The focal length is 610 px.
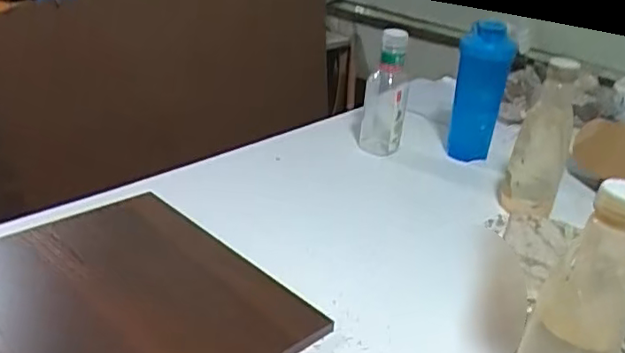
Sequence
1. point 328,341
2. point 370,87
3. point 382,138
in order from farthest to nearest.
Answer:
point 382,138 > point 370,87 > point 328,341

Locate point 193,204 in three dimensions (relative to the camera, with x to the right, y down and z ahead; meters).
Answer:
(-0.237, 0.056, 1.212)

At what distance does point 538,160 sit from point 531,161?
0.44 inches

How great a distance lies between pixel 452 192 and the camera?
3.639ft

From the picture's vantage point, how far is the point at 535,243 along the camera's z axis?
0.702 meters

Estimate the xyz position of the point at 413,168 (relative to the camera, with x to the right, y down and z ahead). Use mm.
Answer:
(180, -15, 1076)

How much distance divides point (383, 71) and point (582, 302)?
0.492 m

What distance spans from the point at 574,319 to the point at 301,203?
0.730 meters

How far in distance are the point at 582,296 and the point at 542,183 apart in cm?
40.8

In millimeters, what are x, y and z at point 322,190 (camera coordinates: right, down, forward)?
(19, 26, 1136)

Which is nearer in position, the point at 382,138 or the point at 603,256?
the point at 603,256

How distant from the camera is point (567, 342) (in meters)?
0.486

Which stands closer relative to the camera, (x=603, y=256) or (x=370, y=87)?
(x=603, y=256)

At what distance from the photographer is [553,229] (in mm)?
707

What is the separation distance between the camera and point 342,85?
5.316 feet

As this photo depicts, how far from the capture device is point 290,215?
120.9 cm

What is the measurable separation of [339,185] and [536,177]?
0.379 meters

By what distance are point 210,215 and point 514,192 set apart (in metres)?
0.610

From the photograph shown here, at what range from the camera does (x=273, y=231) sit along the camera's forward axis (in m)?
1.255

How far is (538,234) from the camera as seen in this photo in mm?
704

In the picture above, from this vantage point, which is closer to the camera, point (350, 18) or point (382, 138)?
point (382, 138)

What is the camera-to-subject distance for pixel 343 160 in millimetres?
1059

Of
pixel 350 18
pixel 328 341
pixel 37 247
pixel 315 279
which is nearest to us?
pixel 328 341
